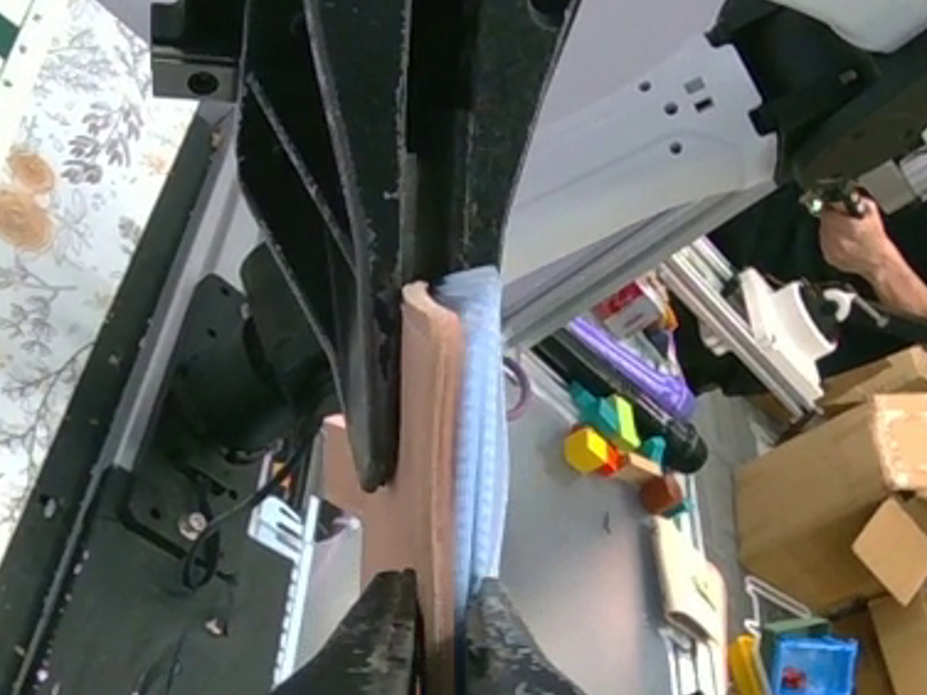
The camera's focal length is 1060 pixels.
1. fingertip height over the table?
32.0 cm.
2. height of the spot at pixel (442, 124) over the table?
34.3 cm.
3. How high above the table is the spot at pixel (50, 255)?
0.0 cm.
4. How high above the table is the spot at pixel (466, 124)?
34.7 cm.
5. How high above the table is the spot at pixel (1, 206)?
0.0 cm.
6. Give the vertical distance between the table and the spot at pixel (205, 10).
30.9 cm.
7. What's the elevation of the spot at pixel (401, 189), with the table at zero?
33.5 cm.
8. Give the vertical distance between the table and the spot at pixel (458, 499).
34.3 cm.
